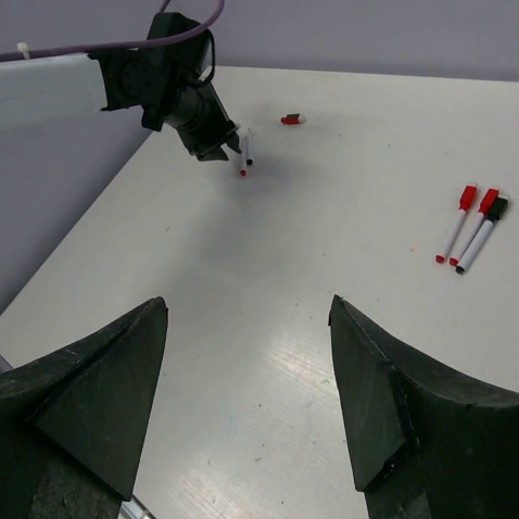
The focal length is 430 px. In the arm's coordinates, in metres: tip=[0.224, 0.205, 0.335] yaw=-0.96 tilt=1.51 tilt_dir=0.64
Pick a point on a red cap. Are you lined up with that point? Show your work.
Red cap: pixel (468, 195)
Spot straight below the gripper: (398, 466)
Gap right in the image ≈ 0.133 m
Gap up in the image ≈ 0.282 m
Image right, in the arm's axes = (cos(yaw), sin(yaw)) = (cos(-0.96), sin(-0.96)) = (0.574, -0.819)
Image up, in the arm's axes = (-sin(yaw), cos(yaw)) = (0.819, 0.574)
Move = gap right × image right + gap up × image up = 0.133 × (0.574, -0.819) + 0.282 × (0.819, 0.574) = (0.307, 0.053) m
Target = tip + move = (0.224, 0.205) + (0.307, 0.053) = (0.531, 0.258) m
Distance to move = √(0.307² + 0.053²) = 0.312 m
Lined up (within 0.02 m)? 0.312 ≥ 0.02, so no
